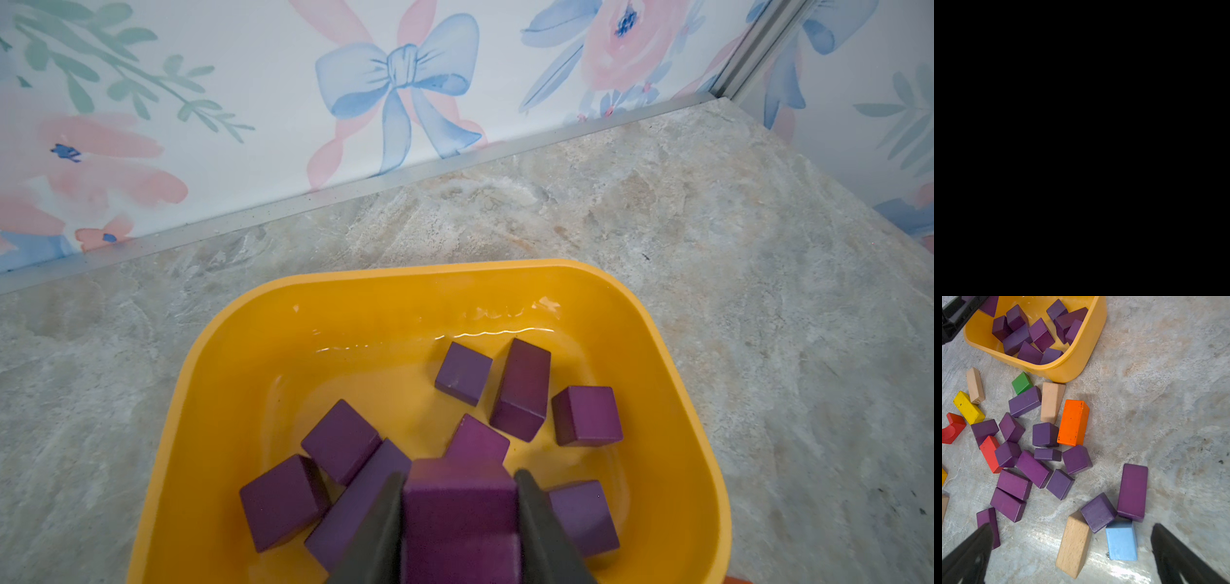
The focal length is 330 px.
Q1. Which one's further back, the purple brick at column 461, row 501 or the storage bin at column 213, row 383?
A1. The storage bin

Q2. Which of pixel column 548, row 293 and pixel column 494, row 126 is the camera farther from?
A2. Pixel column 494, row 126

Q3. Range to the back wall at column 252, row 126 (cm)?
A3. 25.4 centimetres

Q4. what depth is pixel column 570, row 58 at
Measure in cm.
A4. 34.5 centimetres

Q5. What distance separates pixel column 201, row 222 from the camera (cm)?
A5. 27.9 centimetres

